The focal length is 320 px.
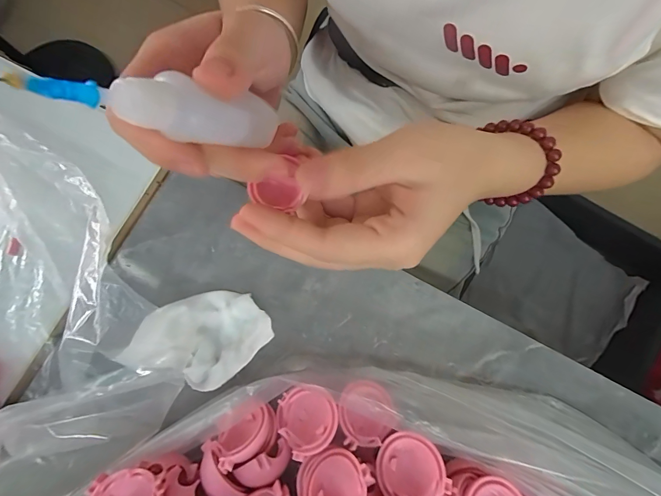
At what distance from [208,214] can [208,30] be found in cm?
9.9

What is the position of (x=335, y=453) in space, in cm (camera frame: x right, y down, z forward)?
(0.3, 9.6, 15.0)

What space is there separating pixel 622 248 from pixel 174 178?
1.00m

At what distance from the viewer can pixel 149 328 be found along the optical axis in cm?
17.1

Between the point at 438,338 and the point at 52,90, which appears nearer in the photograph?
the point at 52,90

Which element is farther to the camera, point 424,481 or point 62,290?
point 62,290

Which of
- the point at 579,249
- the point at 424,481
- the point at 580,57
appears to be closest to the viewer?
the point at 424,481

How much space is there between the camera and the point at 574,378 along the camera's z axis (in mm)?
176

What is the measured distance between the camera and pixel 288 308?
0.19 meters

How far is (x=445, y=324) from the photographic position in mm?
187

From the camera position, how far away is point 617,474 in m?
0.15

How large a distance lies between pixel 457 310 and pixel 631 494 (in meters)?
0.10

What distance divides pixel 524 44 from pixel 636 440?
22.9cm

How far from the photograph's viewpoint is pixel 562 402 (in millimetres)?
171

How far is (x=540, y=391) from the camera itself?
175mm

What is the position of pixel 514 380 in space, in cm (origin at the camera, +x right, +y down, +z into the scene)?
(10.1, 7.3, 17.7)

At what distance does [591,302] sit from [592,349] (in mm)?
110

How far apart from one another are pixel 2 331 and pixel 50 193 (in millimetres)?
86

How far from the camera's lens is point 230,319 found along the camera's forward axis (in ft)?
0.60

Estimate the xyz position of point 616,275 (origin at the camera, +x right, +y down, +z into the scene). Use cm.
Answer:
(68.7, 6.6, 77.6)

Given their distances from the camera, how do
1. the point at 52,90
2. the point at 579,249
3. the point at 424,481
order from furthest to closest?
the point at 579,249, the point at 424,481, the point at 52,90

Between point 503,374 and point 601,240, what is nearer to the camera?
point 503,374

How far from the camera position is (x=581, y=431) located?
0.525 feet
